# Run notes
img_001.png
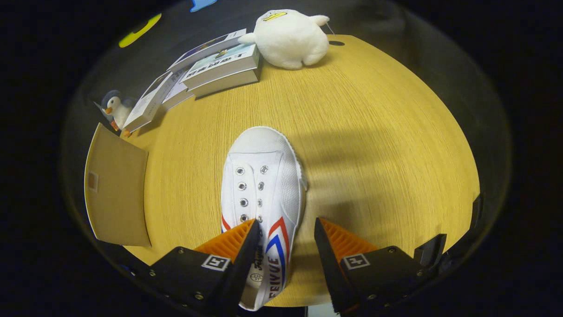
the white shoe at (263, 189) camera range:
0.14m
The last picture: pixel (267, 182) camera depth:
0.15m
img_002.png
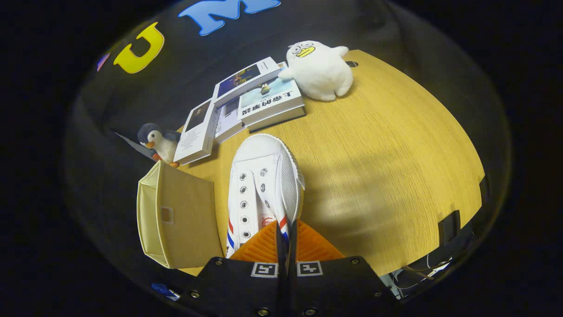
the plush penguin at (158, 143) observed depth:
0.42m
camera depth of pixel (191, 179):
0.33m
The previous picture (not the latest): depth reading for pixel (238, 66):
0.23m
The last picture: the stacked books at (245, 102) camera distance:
0.38m
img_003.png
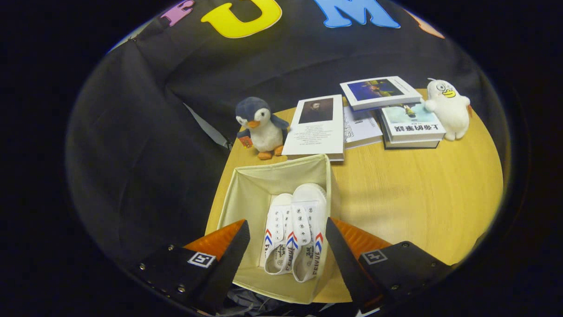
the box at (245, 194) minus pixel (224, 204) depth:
0.06m
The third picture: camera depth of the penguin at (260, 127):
0.45m
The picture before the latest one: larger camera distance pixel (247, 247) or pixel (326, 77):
pixel (326, 77)
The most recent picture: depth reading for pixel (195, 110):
0.86m
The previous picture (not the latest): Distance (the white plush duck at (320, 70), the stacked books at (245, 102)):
0.22m
